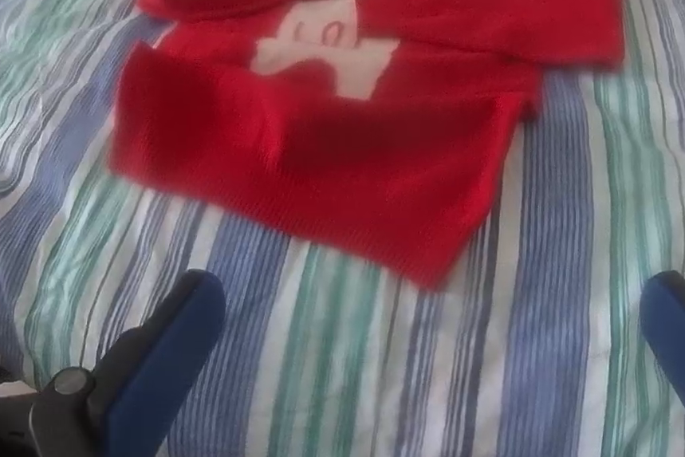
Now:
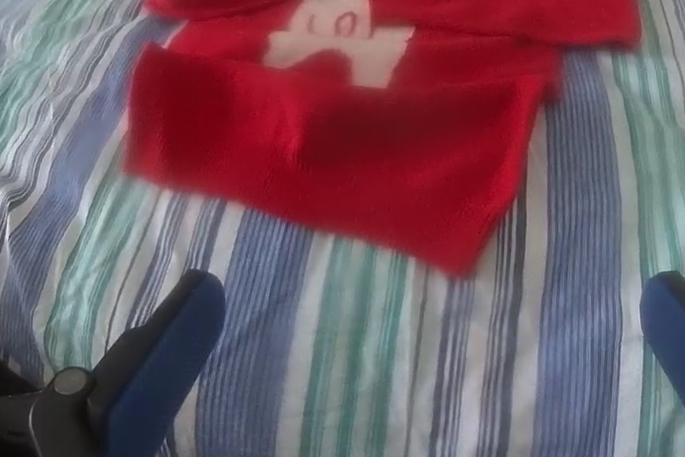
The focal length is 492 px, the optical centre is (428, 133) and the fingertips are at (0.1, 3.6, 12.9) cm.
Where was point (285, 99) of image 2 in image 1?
[269, 105]
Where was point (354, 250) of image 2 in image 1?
[328, 257]
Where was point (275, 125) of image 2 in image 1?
[257, 131]
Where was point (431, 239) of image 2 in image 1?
[405, 250]
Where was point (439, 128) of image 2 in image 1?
[418, 141]
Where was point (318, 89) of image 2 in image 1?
[302, 97]
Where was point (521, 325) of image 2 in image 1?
[489, 336]
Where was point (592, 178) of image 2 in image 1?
[566, 196]
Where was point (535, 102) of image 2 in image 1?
[514, 119]
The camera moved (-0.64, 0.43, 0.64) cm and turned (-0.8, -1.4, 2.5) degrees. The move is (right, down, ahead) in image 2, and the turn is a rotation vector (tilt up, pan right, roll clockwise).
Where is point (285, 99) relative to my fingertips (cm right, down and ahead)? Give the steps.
In image 1: (269, 105)
Lens distortion: small
Corrected for the turn = (269, 105) rotated by (0.8, 1.4, -2.5) degrees = (281, 105)
Shift in y = 105 - 99 = 6 px, too small to triangulate
Estimated depth: about 32.6 cm
Right of the camera: about -9.7 cm
Down from the camera: about -2.4 cm
Offset = (right, down, depth) - fingertips = (-9.7, -2.4, 32.6) - (0.1, 3.6, 12.9) = (-9.8, -6.0, 19.7) cm
Is that point where the fingertips would close? no
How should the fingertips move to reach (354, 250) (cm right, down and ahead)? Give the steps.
In image 1: (328, 257)
Lens distortion: small
Corrected for the turn = (328, 257) rotated by (0.8, 1.4, -2.5) degrees = (346, 253)
Shift in x = 346 - 354 = -8 px, too small to triangulate
Estimated depth: about 29.2 cm
Right of the camera: about -4.5 cm
Down from the camera: about 7.1 cm
Offset = (right, down, depth) - fingertips = (-4.5, 7.1, 29.2) - (0.1, 3.6, 12.9) = (-4.6, 3.5, 16.3) cm
Is that point where the fingertips would close? no
